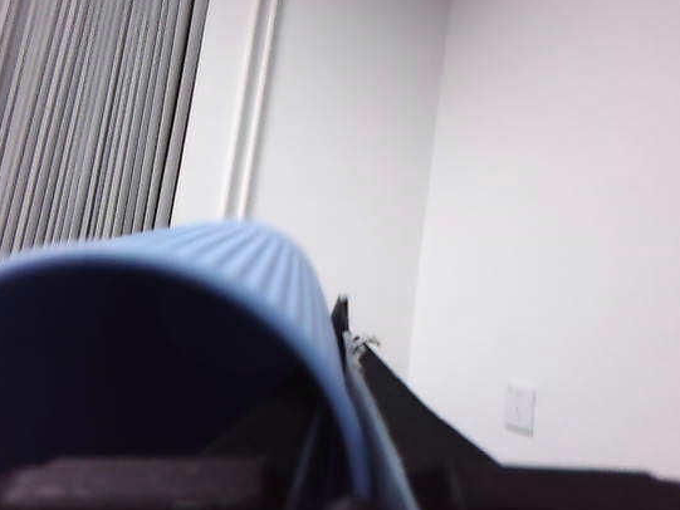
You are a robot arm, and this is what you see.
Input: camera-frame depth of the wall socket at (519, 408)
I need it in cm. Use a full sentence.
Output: Relative to the camera, the wall socket at (519, 408) sits at a depth of 128.1 centimeters.
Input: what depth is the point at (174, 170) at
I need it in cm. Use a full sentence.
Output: The distance between the lens and the point at (174, 170) is 164.9 centimeters.
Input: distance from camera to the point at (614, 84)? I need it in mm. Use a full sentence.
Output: The estimated depth of the point at (614, 84) from the camera is 1174 millimeters.
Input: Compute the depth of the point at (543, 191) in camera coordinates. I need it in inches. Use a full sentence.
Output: Looking through the camera, the point at (543, 191) is about 51.2 inches away.
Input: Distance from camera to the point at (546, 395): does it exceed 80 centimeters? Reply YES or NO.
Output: YES.
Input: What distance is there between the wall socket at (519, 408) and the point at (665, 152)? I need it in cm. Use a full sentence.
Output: The direct distance between the wall socket at (519, 408) and the point at (665, 152) works out to 61.9 centimeters.
